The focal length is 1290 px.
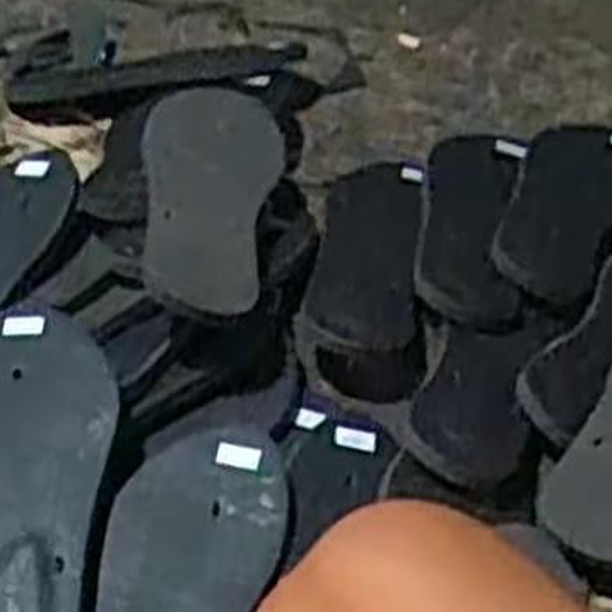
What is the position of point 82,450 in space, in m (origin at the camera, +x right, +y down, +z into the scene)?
(-0.125, 0.081, 0.713)

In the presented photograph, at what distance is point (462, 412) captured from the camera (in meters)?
0.808

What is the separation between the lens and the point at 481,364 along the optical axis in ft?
2.710

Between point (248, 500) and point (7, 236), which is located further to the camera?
point (7, 236)

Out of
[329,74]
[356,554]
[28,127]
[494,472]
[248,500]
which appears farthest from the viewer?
[329,74]

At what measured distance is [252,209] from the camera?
0.840m

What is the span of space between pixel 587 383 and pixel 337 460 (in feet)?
0.578

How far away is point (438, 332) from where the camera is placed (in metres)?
0.827

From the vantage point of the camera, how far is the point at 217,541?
0.703m

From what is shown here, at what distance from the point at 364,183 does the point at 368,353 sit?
0.152 meters

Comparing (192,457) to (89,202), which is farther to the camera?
(89,202)

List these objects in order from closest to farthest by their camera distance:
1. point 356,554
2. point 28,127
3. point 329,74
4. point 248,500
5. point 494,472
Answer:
point 356,554
point 248,500
point 494,472
point 28,127
point 329,74

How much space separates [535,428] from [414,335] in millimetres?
94

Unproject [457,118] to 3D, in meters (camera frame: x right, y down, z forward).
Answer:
(0.122, -0.151, 1.069)

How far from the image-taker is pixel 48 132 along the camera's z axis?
0.955 metres

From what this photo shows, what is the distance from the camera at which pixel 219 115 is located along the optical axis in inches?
35.15

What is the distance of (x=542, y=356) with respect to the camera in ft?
2.729

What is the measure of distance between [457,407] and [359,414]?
6.3cm

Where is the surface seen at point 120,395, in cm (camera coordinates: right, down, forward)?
(-10.6, 5.1, 73.1)

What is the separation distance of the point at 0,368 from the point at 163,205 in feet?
0.463

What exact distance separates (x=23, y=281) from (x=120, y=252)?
0.065 metres

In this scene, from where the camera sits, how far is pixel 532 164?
106.0cm

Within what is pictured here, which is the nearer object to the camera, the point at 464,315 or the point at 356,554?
the point at 356,554
